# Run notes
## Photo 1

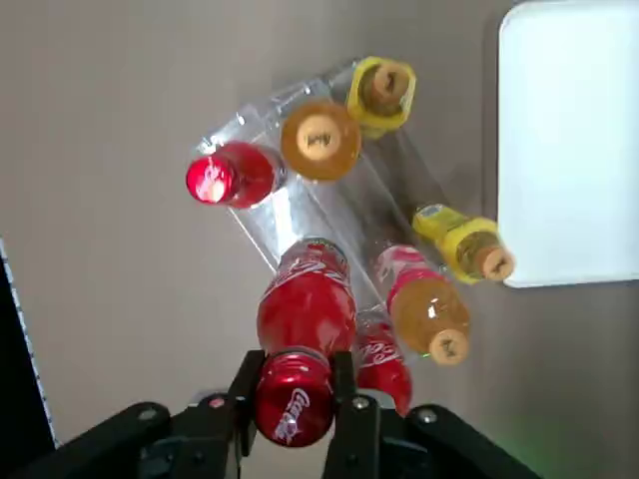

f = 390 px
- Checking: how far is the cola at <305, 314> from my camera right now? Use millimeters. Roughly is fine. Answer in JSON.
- {"answer_mm": 173}
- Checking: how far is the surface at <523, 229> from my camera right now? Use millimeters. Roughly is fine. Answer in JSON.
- {"answer_mm": 555}
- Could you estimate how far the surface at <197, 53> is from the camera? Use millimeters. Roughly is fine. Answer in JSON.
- {"answer_mm": 516}
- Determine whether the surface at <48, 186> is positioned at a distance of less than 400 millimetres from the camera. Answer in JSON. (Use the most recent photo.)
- {"answer": false}
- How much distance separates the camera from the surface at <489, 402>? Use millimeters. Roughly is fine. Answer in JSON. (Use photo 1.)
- {"answer_mm": 617}
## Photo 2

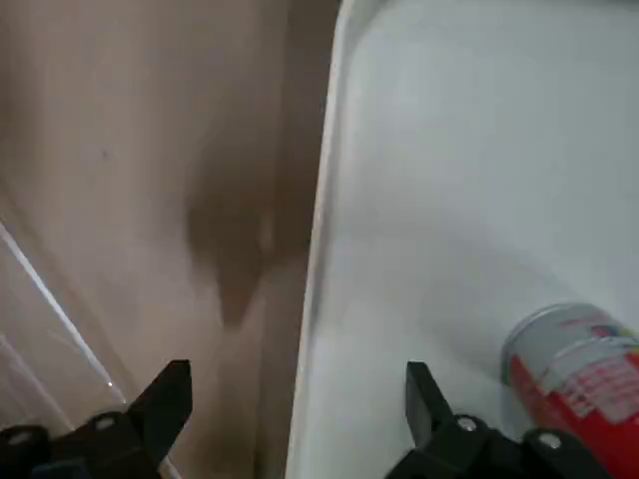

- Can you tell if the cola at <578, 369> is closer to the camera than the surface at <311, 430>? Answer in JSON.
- {"answer": true}
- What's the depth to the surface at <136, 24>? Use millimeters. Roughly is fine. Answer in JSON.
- {"answer_mm": 135}
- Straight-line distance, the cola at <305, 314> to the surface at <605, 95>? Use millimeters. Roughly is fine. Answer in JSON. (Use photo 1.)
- {"answer_mm": 567}
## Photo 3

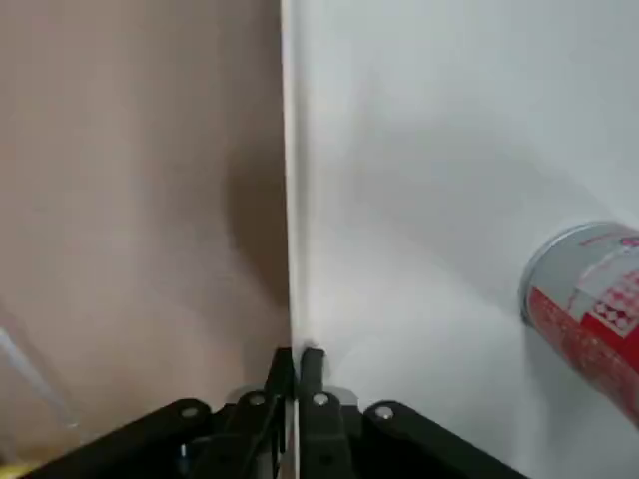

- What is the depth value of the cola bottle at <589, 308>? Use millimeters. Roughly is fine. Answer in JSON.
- {"answer_mm": 141}
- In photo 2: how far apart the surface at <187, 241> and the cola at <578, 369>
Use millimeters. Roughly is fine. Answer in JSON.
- {"answer_mm": 157}
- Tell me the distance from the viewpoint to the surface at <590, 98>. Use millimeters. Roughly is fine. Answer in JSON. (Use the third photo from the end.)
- {"answer_mm": 516}
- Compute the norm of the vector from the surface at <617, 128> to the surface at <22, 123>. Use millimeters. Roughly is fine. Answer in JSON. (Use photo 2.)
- {"answer_mm": 222}
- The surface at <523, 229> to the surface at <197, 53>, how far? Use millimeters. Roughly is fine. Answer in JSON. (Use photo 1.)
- {"answer_mm": 516}
